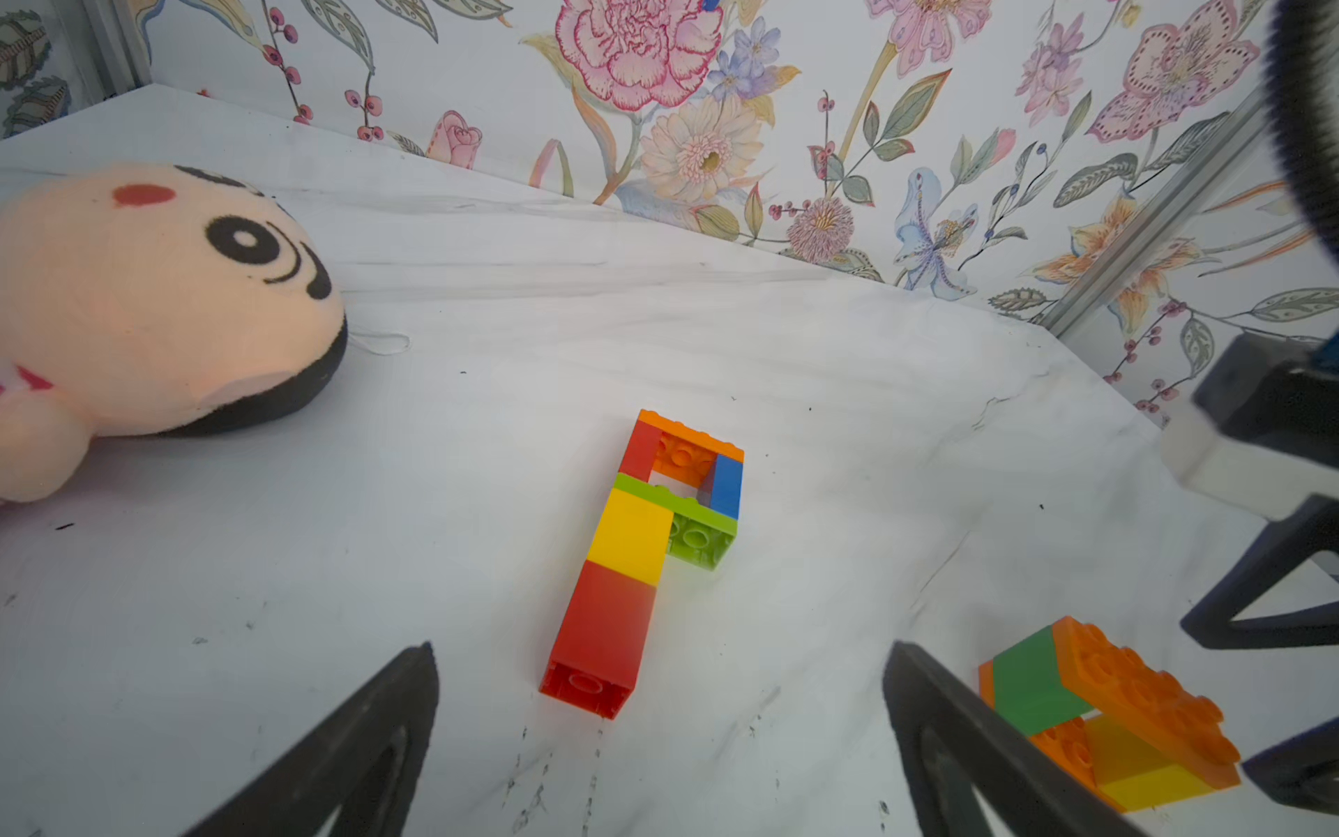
Query: To centre the pink plush doll by extending the frame, which side should I extend, left or right?
Result: left
Query: For someone standing across from the camera and looking straight back at it, is the yellow brick at [630, 545] to the left or right of the pink plush doll?
Result: left
Query: Hauling the yellow brick at [630, 545] over to the orange brick at [1137, 695], which side of the yellow brick at [630, 545] is the trailing side, right or left?
Result: left
Query: Sliding a ruler held flat across the picture from its bottom edge upward, which of the orange brick at [1137, 695] or the pink plush doll does the ruler reach first?
Result: the orange brick
Query: To get the orange brick at [1137, 695] more centred, should the arm rotate the camera a bit left?
Result: no
